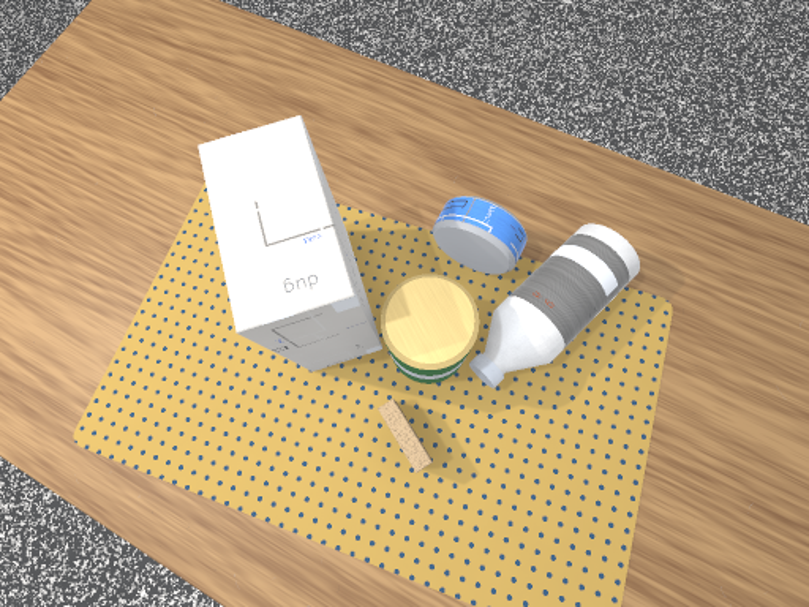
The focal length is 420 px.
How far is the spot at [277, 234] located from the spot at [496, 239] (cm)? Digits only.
18.6
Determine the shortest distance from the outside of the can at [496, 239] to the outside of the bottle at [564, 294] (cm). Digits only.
1.5
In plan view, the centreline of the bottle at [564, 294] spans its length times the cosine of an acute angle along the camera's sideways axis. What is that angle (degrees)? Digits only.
43
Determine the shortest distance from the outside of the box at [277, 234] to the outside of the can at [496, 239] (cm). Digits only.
8.1
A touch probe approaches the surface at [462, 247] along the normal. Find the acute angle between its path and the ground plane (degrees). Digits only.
0
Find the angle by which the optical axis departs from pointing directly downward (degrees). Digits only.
17
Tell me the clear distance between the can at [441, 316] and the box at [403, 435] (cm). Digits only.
2.5
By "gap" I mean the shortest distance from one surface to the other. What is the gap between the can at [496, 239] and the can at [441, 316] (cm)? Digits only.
5.5
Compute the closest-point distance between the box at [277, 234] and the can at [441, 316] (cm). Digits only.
0.8
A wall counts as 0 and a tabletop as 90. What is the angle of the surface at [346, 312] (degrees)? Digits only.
0
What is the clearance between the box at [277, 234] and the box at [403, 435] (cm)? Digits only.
5.2
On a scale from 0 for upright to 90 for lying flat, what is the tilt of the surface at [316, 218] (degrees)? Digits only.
90
